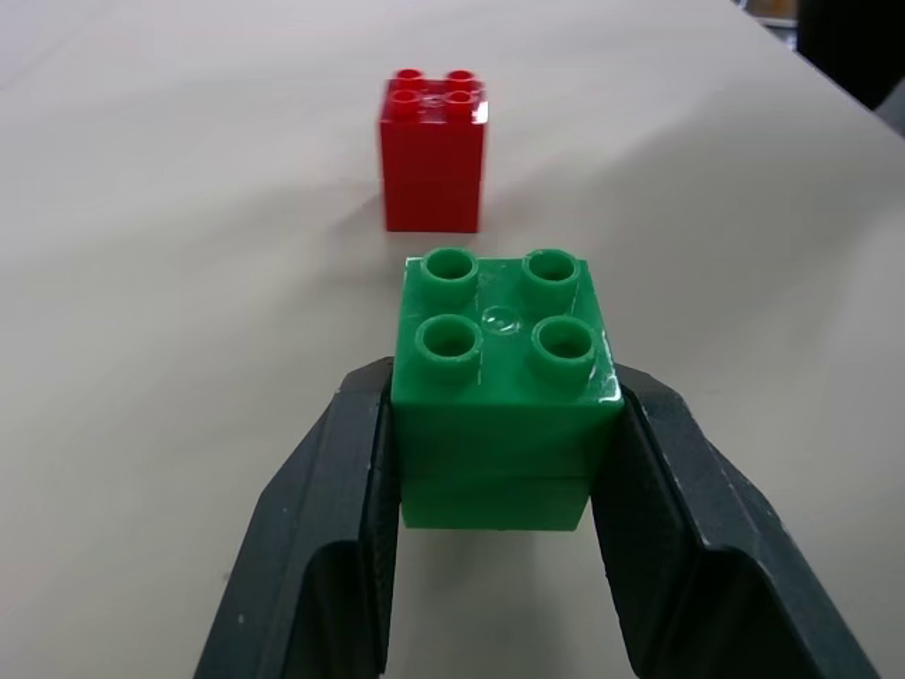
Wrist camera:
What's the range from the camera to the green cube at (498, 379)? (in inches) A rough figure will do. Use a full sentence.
Along the camera's viewing axis, the green cube at (498, 379) is 3 in out.
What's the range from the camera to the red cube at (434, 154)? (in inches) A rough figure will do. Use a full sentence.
Along the camera's viewing axis, the red cube at (434, 154) is 7 in out.
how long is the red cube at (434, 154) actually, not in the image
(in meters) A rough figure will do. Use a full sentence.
The length of the red cube at (434, 154) is about 0.05 m.
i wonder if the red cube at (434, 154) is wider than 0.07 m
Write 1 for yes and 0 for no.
0
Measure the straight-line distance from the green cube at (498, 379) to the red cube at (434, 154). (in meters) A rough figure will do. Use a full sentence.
The green cube at (498, 379) and the red cube at (434, 154) sit about 0.11 m from each other.
